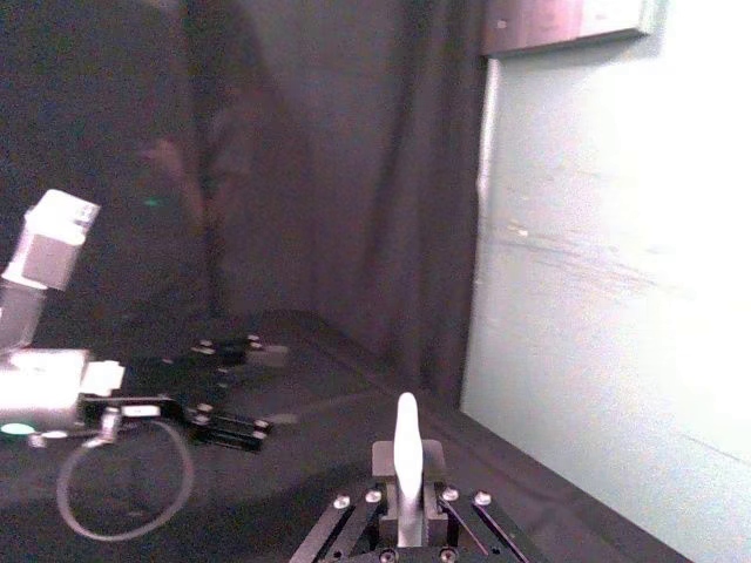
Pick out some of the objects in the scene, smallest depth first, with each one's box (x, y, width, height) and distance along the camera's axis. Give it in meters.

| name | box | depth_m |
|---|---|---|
| black curtain | [0, 0, 207, 358] | 0.644 |
| black curtain | [185, 0, 300, 405] | 0.820 |

